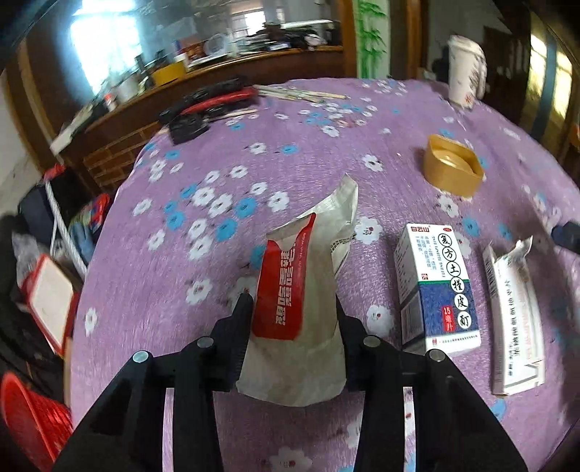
Checking the surface at (330,285) against the surface at (194,348), the one with less depth is the surface at (194,348).
The distance from the camera to the surface at (269,374) is 8 cm.
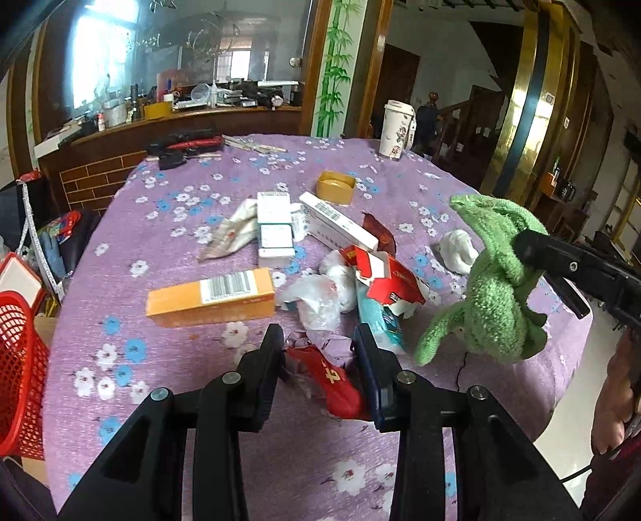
Checking the surface at (444,120) against the surface at (136,286), the one with less depth is the surface at (136,286).
The distance from the camera to the surface at (173,332) is 19 cm.
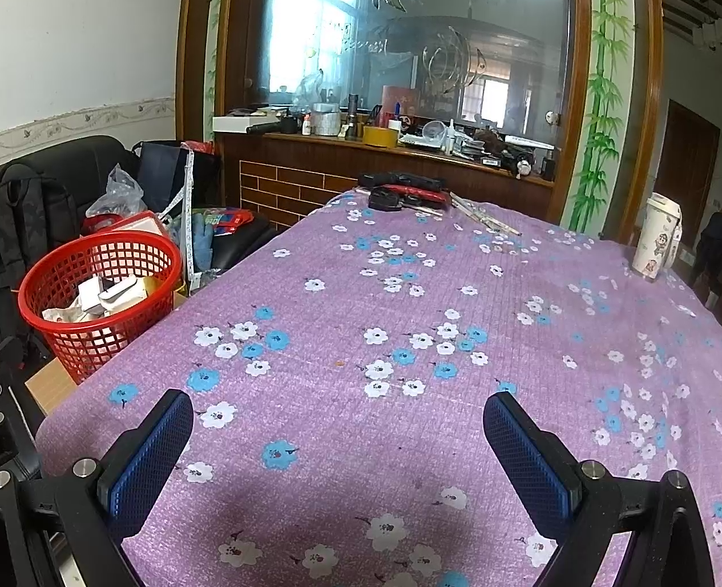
Checking the surface at (519,434) against the surface at (243,522), the one with less depth is the surface at (519,434).
The distance from the camera to the surface at (492,154) is 94 cm.
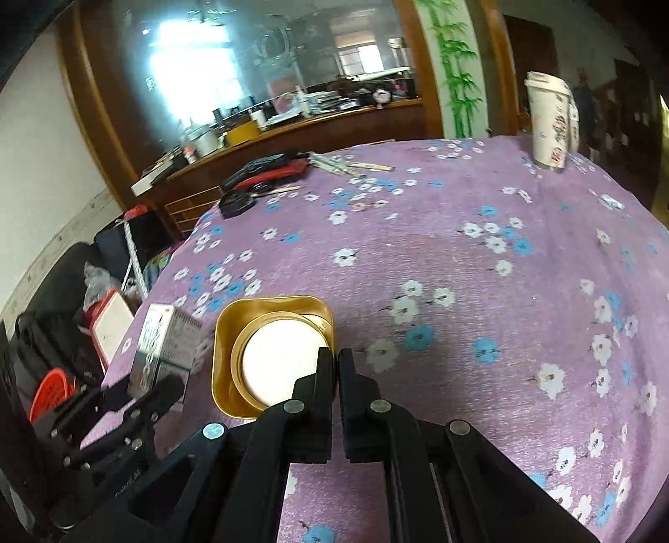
Checking the surface at (371,400) against the surface at (249,98), the one with less depth is the surface at (371,400).
The distance from the camera to the surface at (203,157) is 77 cm.
